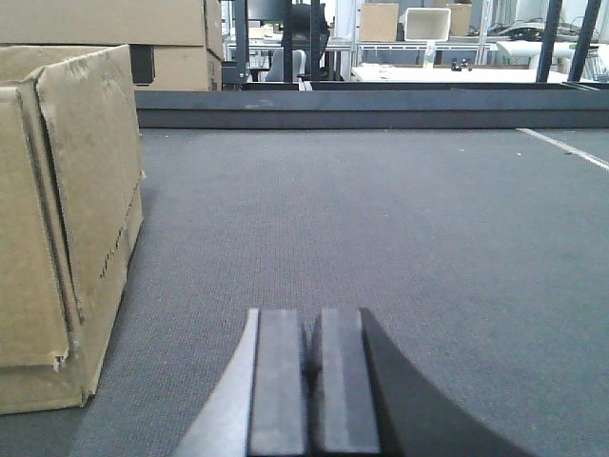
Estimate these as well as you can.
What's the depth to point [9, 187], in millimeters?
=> 231 mm
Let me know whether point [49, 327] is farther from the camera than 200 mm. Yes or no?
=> yes
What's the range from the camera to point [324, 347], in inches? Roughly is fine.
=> 4 in
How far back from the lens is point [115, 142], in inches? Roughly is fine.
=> 15 in
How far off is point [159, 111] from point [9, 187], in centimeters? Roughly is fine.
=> 78 cm
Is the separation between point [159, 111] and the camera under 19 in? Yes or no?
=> no
